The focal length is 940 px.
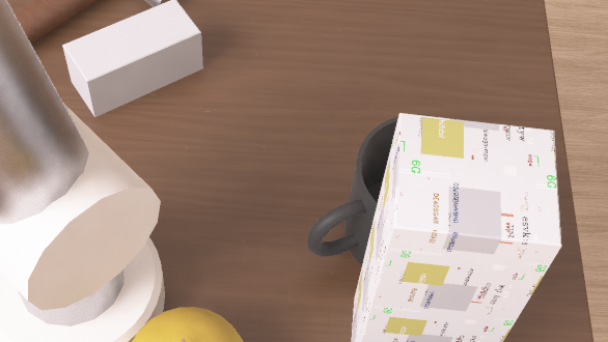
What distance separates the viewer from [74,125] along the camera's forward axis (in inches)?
17.77

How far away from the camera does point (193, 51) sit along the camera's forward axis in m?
0.699

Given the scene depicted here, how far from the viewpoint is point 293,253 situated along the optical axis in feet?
2.111

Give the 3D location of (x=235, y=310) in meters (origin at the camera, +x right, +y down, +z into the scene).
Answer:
(-0.045, 0.091, 0.619)

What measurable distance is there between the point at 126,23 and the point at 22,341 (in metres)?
0.244

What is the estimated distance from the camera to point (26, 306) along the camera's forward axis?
56.5 centimetres

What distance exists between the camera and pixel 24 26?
705 millimetres

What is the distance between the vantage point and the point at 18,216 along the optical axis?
0.450m

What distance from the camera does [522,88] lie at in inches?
28.84

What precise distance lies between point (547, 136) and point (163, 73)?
1.117 ft

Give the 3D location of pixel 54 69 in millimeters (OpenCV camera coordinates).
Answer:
(-186, -76, 715)

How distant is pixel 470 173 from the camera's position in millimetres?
431

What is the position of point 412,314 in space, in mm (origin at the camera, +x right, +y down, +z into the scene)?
(57, 75, 489)

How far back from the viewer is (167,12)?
69.4 centimetres
